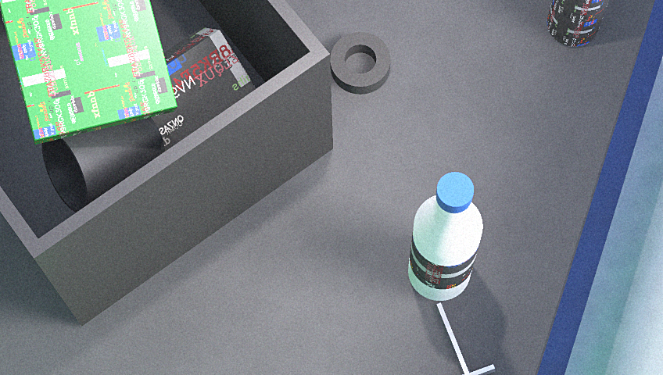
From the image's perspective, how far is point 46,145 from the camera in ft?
4.285

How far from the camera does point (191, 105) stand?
1.371 metres

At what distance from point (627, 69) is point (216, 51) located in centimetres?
41.8

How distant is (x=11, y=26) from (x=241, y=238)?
1.033 feet

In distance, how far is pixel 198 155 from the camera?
3.991ft

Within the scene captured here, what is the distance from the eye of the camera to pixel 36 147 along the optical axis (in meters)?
1.434

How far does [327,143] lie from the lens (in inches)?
55.47

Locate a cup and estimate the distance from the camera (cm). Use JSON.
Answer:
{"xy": [99, 159], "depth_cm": 126.8}

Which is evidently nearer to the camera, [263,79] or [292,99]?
[292,99]

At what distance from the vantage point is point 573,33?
1.433m

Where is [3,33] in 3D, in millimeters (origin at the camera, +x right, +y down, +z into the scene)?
(-336, -158, 1477)

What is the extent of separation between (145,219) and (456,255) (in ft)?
0.891

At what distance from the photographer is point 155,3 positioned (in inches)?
58.52

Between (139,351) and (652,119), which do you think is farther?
(652,119)

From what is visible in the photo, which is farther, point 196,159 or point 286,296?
point 286,296

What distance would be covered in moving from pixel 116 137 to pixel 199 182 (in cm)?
8.7

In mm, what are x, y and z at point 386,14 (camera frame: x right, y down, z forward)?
(57, -178, 1482)

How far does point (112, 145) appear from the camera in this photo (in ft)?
4.197
